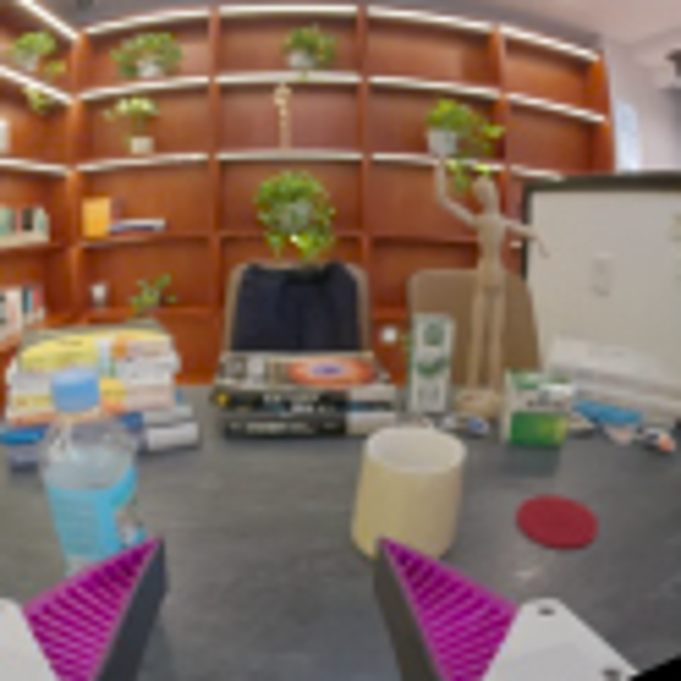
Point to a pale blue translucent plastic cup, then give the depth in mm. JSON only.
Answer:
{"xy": [96, 486], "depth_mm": 248}

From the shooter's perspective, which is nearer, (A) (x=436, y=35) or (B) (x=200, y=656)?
(B) (x=200, y=656)

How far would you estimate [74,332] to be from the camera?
585mm

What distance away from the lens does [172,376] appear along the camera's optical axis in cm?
55.8

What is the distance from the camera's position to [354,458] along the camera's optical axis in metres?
0.523

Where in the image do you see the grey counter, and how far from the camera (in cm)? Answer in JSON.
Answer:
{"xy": [282, 623], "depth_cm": 27.9}

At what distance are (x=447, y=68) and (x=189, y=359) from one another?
7.561ft

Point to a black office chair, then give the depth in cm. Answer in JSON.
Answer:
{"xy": [299, 315], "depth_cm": 122.7}

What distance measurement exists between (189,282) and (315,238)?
32.28 inches

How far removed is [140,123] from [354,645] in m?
2.763

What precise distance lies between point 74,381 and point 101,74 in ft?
9.346

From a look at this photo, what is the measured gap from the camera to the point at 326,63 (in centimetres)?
228.9

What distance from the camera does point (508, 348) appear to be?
1.285 m

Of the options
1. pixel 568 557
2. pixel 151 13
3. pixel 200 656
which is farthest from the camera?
pixel 151 13

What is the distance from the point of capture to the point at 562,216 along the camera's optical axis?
50.83 inches

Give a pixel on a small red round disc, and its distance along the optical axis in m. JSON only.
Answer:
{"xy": [557, 524], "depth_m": 0.393}

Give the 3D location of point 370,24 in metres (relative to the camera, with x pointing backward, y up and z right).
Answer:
(-2.322, 1.810, 0.246)

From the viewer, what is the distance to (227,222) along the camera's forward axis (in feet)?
8.390

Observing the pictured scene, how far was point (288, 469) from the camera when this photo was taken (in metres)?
0.491

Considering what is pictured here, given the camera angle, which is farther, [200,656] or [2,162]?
[2,162]

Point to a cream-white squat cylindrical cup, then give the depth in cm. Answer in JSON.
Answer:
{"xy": [409, 491], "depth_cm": 33.2}

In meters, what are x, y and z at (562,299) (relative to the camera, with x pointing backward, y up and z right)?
(-1.327, 0.125, 0.673)
